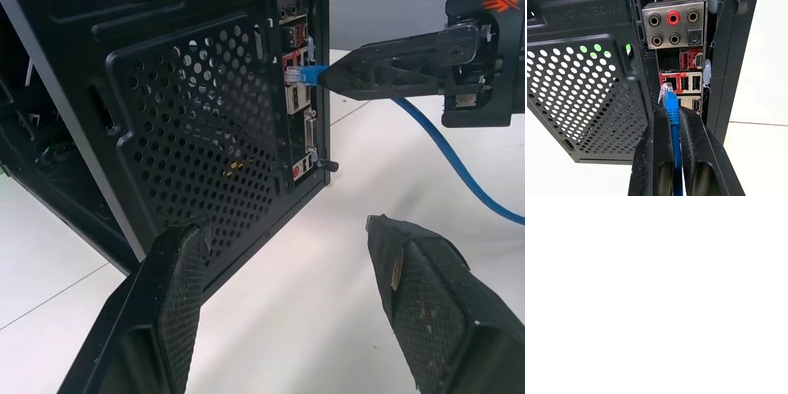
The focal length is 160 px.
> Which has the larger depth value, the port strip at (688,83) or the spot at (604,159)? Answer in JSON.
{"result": "spot at (604,159)"}
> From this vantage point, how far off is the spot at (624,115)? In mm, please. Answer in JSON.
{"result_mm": 150}
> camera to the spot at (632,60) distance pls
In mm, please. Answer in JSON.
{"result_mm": 116}
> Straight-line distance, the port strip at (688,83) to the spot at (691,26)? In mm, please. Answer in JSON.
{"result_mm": 44}
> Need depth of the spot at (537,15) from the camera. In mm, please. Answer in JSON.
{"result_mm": 97}
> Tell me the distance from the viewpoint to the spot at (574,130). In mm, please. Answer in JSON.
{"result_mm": 169}
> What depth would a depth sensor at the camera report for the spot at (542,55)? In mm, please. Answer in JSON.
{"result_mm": 116}
